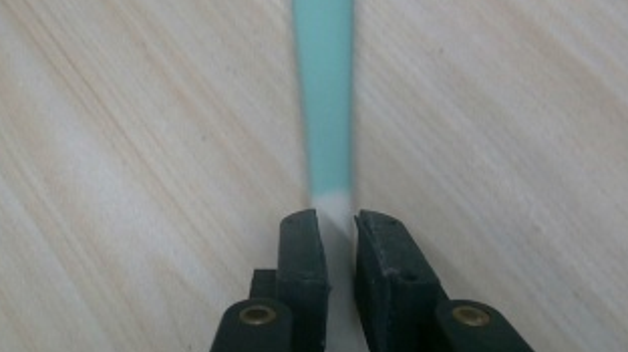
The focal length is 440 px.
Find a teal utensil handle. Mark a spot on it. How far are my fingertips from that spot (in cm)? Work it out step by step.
Where the fingertips would meet: at (333, 252), depth ~ 11.2 cm
Teal utensil handle: at (327, 169), depth ~ 11.8 cm
Forward = object depth - fingertip depth = 11.8 - 11.2 = 0.6 cm
Right of the fingertips ~ -0.1 cm
Down from the fingertips ~ -2.2 cm
Straight-line distance = sqrt(forward**2 + right**2 + down**2) = sqrt(0.6**2 + (-0.1)**2 + (-2.2)**2) = 2.3 cm
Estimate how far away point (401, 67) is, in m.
0.121
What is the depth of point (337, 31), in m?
0.123
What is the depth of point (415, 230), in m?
0.115
